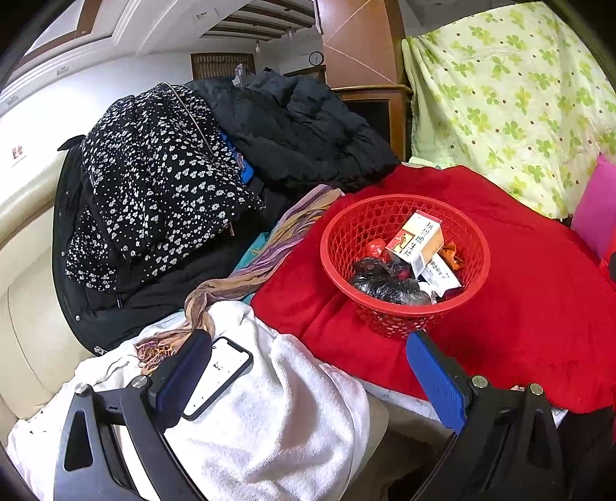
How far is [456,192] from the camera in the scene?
66.1cm

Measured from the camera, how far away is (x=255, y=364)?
312 millimetres

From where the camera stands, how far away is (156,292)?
381 mm

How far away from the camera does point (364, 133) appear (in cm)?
56.8

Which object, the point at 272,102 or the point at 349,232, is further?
the point at 272,102

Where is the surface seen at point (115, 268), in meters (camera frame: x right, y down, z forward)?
(-0.371, 0.006, 0.347)

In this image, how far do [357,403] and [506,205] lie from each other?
83.4cm

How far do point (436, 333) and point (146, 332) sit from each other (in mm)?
514

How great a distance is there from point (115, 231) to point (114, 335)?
0.20 meters

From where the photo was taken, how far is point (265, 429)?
8.98 inches

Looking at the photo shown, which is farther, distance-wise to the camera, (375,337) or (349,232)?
(349,232)

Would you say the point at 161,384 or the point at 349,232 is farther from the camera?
the point at 349,232

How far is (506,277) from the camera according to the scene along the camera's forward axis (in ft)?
1.19

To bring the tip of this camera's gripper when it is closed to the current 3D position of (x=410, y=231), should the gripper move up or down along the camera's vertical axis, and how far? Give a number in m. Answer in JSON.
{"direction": "up", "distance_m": 0.082}

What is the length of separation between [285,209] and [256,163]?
12.2 centimetres

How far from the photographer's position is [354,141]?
0.61 metres

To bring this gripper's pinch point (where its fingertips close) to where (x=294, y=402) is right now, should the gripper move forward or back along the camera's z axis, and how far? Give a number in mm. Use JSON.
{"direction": "forward", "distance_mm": 127}

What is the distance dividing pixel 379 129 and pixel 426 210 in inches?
33.46

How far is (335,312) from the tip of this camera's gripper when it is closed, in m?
0.28

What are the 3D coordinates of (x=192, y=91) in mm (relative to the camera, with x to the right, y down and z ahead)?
(-294, -442, 429)

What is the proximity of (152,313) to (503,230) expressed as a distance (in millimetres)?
895

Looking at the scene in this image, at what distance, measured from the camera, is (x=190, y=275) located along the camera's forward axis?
0.41 m

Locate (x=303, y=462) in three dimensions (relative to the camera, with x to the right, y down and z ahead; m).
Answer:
(-0.004, 0.224, 0.200)

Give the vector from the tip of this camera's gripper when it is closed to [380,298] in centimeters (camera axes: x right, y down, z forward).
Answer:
(8.6, 0.5, 13.7)

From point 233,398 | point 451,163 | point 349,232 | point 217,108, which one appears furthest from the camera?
point 451,163

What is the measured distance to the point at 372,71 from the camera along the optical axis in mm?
807

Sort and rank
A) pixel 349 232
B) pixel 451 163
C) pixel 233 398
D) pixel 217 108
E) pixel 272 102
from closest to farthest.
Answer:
pixel 233 398, pixel 349 232, pixel 217 108, pixel 272 102, pixel 451 163
